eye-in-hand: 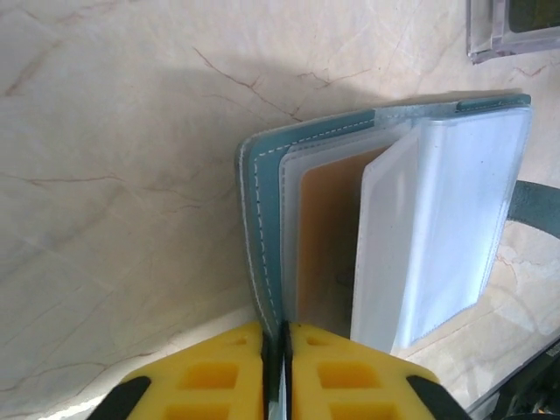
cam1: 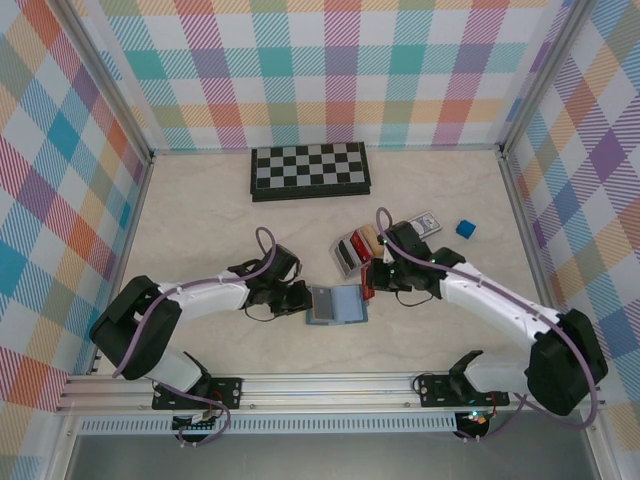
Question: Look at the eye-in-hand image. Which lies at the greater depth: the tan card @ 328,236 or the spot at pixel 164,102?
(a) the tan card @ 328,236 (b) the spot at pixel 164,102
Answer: (a)

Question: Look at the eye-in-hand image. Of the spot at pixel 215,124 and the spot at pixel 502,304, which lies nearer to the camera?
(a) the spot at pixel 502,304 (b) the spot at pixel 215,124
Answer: (b)

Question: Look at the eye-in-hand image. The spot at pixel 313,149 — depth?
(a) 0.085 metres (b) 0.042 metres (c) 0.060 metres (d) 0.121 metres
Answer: (a)

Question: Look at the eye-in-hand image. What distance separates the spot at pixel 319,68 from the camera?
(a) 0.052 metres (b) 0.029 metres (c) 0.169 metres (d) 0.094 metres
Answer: (d)

